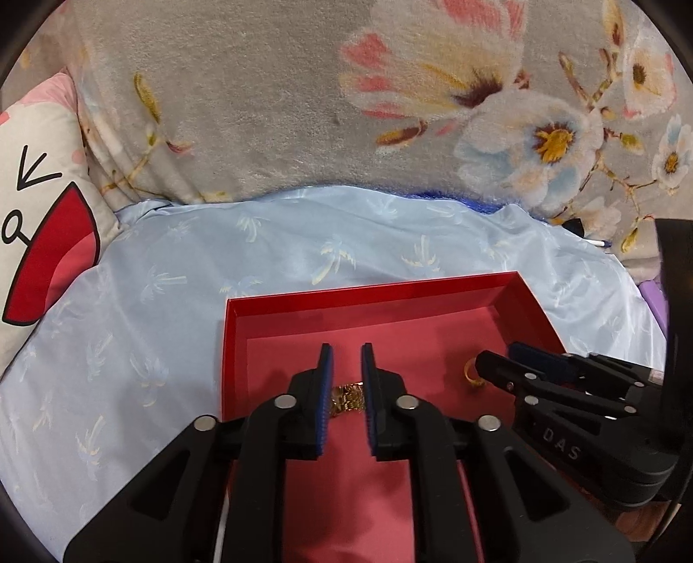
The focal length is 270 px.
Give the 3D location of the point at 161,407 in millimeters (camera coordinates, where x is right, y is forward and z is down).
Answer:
(-137, 146, 93)

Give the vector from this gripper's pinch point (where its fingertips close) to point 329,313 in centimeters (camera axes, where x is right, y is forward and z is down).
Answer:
(-1.2, 6.5, -1.1)

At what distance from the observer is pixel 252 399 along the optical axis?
0.16 m

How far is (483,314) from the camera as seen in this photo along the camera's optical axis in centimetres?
22.9

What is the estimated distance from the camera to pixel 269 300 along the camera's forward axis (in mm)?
174

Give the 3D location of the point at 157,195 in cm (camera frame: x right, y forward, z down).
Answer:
(-27.3, 29.8, -12.3)

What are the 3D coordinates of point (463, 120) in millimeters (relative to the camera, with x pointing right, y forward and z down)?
(125, 228, -172)

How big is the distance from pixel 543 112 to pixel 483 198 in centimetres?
15.1

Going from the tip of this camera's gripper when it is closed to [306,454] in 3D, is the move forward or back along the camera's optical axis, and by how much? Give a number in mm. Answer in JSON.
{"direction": "back", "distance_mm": 71}

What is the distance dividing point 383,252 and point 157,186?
12.48 inches

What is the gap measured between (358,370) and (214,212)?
248 millimetres

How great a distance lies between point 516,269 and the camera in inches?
9.66

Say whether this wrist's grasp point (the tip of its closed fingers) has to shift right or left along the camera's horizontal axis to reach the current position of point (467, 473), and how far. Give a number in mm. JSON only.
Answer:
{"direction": "right", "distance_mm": 33}

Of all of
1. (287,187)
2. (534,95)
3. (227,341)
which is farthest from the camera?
(287,187)

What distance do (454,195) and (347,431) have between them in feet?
0.99

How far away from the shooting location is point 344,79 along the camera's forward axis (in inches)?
7.86

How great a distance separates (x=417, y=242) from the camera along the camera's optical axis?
25.3 centimetres

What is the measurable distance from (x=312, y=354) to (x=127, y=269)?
0.21 meters

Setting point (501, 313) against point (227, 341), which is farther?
point (501, 313)

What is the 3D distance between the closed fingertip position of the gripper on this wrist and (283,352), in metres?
0.08

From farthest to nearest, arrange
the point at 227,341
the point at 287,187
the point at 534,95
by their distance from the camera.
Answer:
the point at 287,187 → the point at 534,95 → the point at 227,341

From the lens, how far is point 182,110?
0.20 m

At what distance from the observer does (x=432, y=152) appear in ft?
0.88

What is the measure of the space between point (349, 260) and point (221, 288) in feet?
0.39

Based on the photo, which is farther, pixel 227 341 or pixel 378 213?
pixel 378 213

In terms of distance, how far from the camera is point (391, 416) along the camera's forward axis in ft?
0.23

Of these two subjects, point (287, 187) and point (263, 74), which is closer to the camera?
point (263, 74)
